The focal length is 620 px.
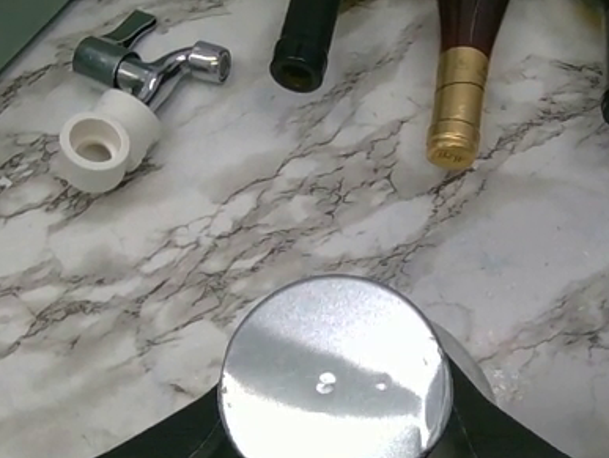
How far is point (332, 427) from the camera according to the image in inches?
3.80

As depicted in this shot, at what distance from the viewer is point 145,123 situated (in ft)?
1.195

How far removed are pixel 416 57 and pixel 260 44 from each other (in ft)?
0.334

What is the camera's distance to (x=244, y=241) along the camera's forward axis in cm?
36.2

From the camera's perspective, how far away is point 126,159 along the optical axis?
343mm

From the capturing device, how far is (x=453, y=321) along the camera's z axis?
33.0 centimetres

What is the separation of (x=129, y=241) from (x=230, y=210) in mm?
60

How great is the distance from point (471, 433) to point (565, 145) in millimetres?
324

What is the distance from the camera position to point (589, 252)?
340mm

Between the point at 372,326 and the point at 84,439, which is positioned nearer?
the point at 372,326

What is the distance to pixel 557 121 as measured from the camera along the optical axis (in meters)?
0.377

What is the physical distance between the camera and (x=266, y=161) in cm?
38.3

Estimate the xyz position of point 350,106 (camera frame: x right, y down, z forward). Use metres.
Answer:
(0.029, -0.076, 0.394)

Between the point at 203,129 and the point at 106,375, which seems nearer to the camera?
the point at 106,375

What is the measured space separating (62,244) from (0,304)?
0.150ft

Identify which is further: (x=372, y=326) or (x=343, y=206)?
(x=343, y=206)

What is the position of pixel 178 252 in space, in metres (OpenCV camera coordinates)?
(-0.071, 0.014, 0.362)

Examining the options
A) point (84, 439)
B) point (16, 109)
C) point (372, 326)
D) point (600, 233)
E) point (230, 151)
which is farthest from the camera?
point (16, 109)

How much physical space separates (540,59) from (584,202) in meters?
0.106

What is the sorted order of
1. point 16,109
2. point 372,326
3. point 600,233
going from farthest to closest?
point 16,109, point 600,233, point 372,326

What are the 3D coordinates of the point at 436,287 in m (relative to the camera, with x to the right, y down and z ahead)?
(0.074, 0.033, 0.339)

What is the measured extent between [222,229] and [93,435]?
13.0cm

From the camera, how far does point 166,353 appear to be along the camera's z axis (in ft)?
1.109
